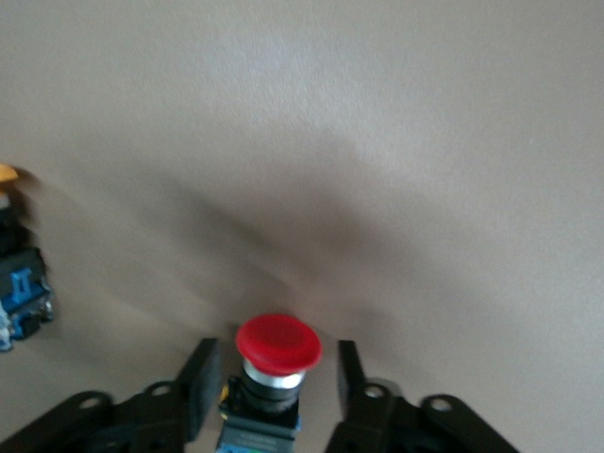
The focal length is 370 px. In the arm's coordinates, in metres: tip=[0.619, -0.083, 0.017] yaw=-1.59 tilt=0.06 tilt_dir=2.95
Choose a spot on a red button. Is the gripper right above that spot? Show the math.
Red button: pixel (279, 344)
Spot straight below the gripper: (280, 360)
Error right in the picture ≈ 0.000 m
Error up in the picture ≈ 0.005 m
Picture right, in the arm's axes = (cos(yaw), sin(yaw)) = (cos(-1.59), sin(-1.59)) = (-0.019, -1.000)
Picture up, in the arm's axes = (-sin(yaw), cos(yaw)) = (1.000, -0.019)
Move = error right × picture right + error up × picture up = 0.000 × (-0.019, -1.000) + 0.005 × (1.000, -0.019) = (0.005, 0.000) m
Goal = tip + move = (0.619, -0.083) + (0.005, 0.000) = (0.624, -0.083) m
Length of the move = √(0.005² + 0.000²) = 0.005 m
Lined up (within 0.02 m)? 0.005 < 0.02, so yes
